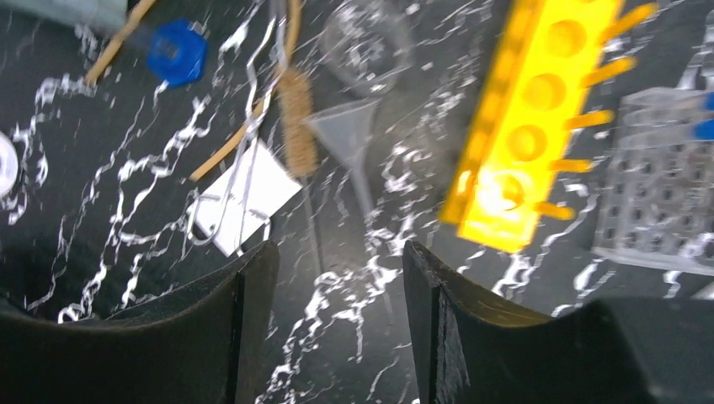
Prompt: how far is the white card away from the gripper tips
Use a full sentence.
Response: The gap between the jaw tips and the white card is about 195 mm.

